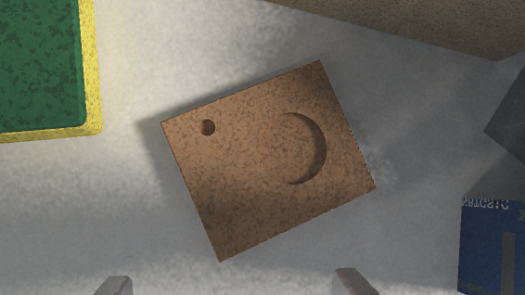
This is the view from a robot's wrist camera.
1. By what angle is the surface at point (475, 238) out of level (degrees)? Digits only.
90
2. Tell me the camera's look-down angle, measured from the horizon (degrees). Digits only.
78
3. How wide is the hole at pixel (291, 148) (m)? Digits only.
0.031
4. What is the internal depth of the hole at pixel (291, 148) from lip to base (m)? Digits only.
0.004
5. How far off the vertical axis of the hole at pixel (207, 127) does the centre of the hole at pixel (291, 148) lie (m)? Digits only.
0.037
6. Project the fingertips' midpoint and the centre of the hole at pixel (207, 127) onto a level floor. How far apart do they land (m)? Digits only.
0.058
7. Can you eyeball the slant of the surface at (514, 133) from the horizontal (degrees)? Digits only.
90
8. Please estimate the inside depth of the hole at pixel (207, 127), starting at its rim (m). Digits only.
0.004
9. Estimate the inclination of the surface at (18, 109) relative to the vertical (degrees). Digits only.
90
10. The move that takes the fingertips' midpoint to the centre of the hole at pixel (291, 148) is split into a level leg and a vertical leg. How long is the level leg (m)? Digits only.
0.057
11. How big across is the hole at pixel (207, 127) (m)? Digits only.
0.007
